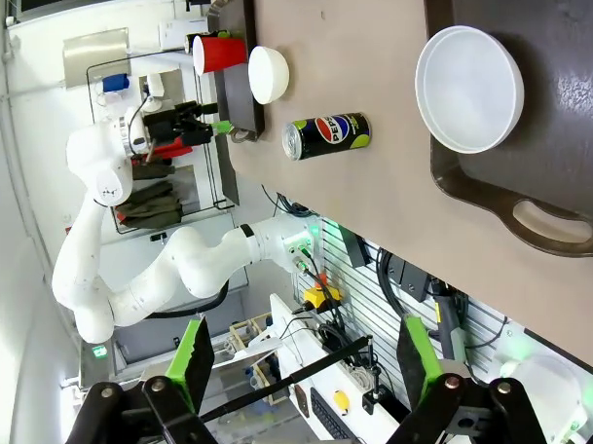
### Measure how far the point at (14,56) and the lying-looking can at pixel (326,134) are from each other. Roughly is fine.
12ft

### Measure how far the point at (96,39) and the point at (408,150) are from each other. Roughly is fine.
12ft

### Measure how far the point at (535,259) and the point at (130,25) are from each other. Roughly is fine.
12ft

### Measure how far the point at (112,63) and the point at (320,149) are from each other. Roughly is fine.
11ft

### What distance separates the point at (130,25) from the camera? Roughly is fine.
9ft

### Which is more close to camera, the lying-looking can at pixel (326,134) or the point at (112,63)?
the lying-looking can at pixel (326,134)

